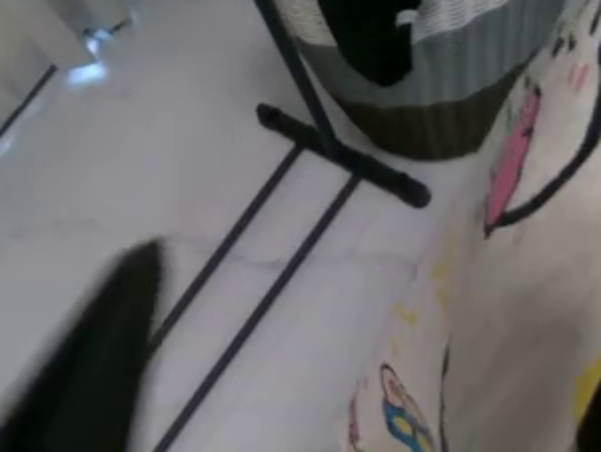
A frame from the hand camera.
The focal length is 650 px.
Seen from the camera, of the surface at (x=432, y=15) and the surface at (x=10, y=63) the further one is the surface at (x=10, y=63).
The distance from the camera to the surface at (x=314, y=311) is 44.9 in.
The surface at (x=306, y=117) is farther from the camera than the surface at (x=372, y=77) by 18.7 in.
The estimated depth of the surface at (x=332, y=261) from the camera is 46.2 in.
